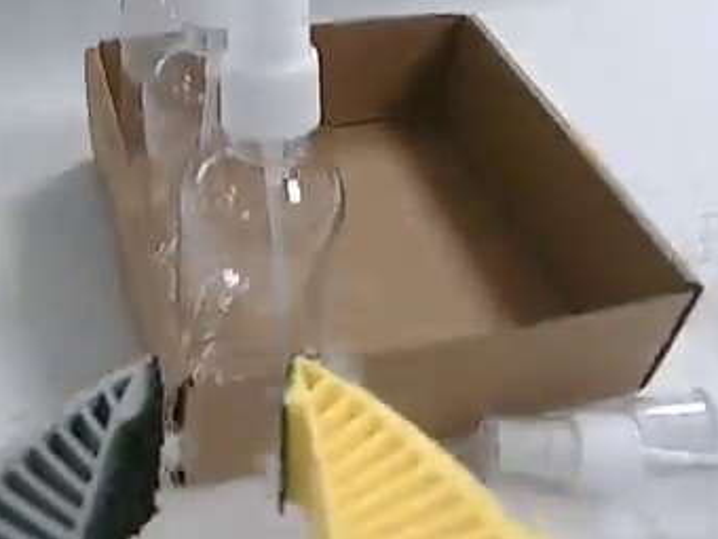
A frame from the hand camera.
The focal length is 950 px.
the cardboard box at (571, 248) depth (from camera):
0.343 m
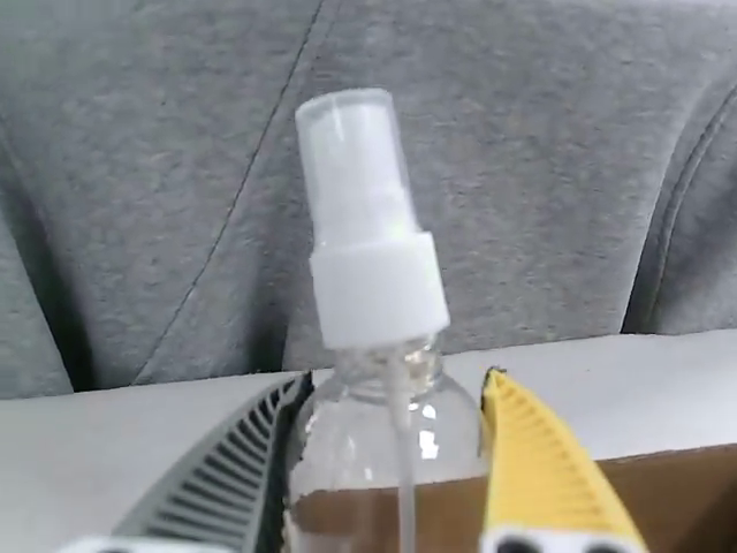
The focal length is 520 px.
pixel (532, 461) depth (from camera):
0.092 m
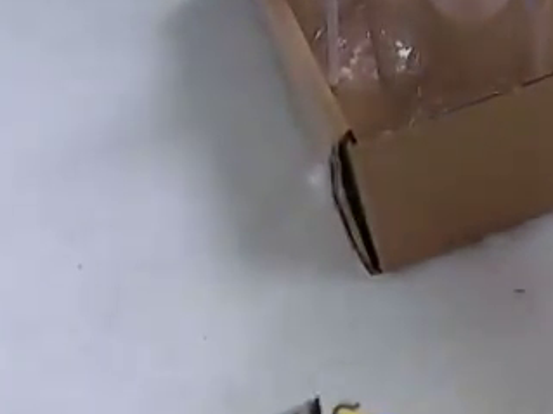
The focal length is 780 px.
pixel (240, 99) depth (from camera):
0.265 m
